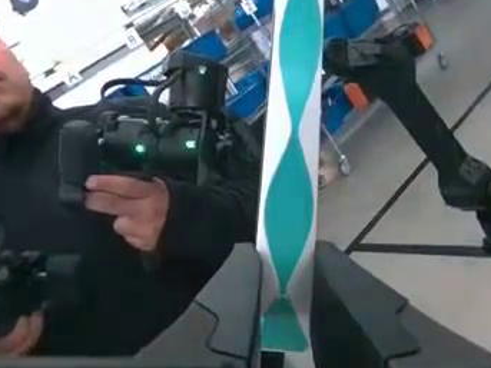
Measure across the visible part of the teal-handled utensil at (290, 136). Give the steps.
Real span ~ 1.1 cm
Edge pixels: (265, 136), (318, 138)
Span in the image = sqrt((318 - 265)**2 + (138 - 136)**2) = 53 px
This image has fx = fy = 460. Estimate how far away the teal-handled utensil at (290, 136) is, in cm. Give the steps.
Depth = focal length * real span / span in the image = 460 * 1.1 / 53 = 9.5 cm
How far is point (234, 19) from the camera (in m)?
3.68
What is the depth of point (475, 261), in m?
2.05
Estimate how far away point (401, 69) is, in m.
0.65
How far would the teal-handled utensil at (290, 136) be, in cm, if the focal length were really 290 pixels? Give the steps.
Depth = focal length * real span / span in the image = 290 * 1.1 / 53 = 6.0 cm
